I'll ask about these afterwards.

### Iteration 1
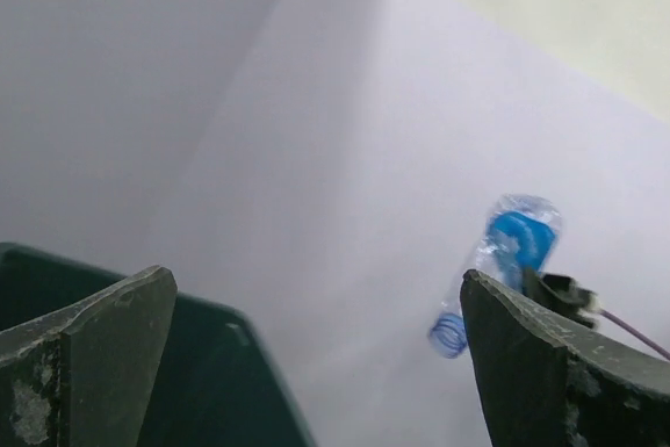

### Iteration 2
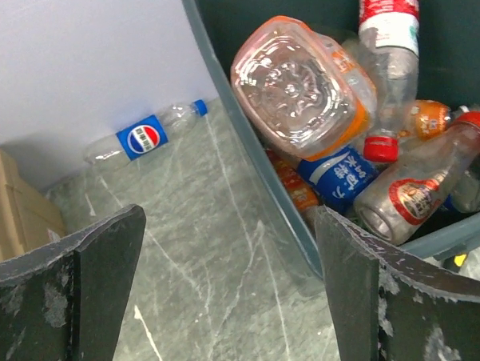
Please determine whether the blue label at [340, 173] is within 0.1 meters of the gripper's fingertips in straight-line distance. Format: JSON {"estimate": false}
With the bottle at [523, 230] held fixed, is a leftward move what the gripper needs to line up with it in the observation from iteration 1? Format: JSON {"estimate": false}
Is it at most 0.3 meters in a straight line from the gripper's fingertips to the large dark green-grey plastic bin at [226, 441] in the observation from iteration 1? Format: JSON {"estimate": false}
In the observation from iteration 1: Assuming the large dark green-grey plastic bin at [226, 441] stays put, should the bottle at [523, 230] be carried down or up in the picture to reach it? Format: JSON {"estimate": "down"}
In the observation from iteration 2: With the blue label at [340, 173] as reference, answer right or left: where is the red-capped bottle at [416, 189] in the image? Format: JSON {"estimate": "right"}
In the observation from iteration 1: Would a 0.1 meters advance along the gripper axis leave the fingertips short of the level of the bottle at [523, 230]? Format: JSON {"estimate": true}
